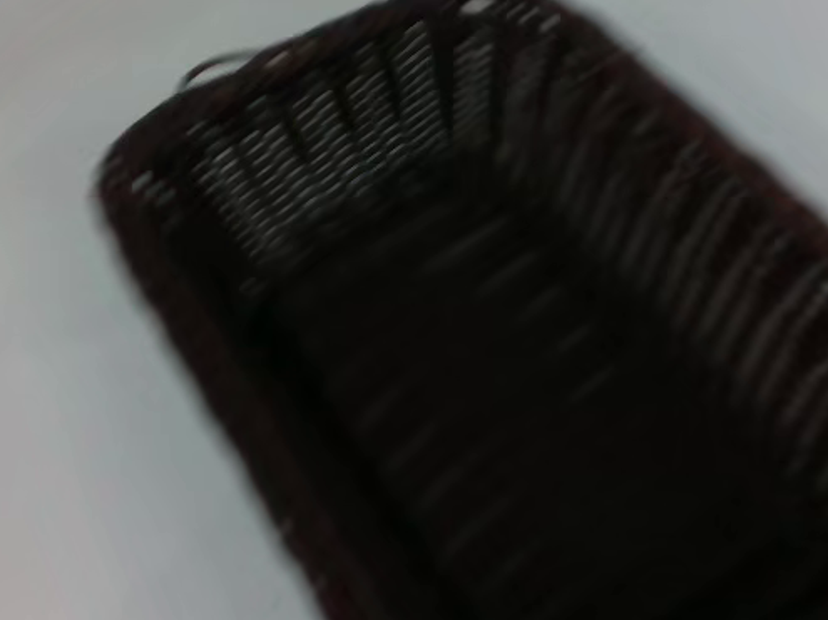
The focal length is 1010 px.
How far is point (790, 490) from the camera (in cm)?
37.1
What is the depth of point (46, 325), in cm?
44.1
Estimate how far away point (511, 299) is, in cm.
42.3
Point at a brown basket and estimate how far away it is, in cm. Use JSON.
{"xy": [554, 396], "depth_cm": 39.9}
